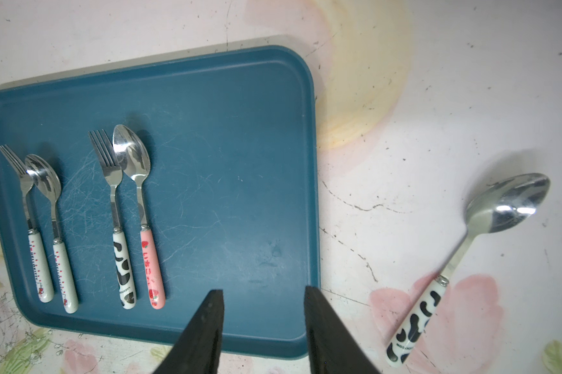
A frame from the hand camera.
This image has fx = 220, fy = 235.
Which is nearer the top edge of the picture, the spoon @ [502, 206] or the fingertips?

The spoon @ [502, 206].

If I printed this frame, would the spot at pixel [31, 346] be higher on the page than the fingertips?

No.

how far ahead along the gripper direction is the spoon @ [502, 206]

About 6.9cm.

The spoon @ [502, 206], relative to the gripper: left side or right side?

Right.

